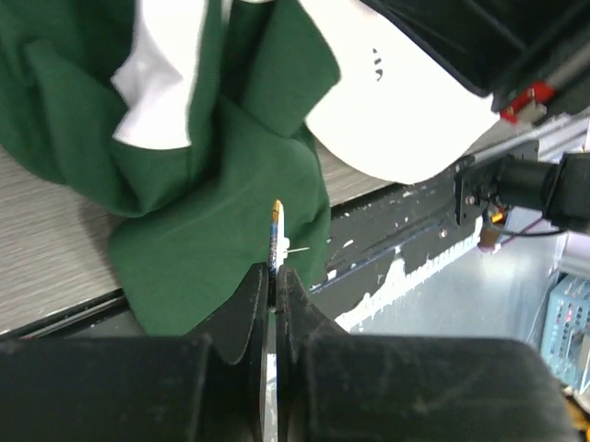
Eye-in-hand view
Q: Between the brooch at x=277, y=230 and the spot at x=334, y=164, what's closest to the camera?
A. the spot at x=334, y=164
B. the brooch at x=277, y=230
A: B
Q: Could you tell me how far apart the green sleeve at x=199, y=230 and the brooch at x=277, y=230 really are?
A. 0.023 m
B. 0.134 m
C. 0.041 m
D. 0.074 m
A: B
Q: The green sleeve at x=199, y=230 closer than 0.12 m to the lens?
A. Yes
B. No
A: B
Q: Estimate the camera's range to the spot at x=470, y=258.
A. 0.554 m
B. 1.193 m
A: A
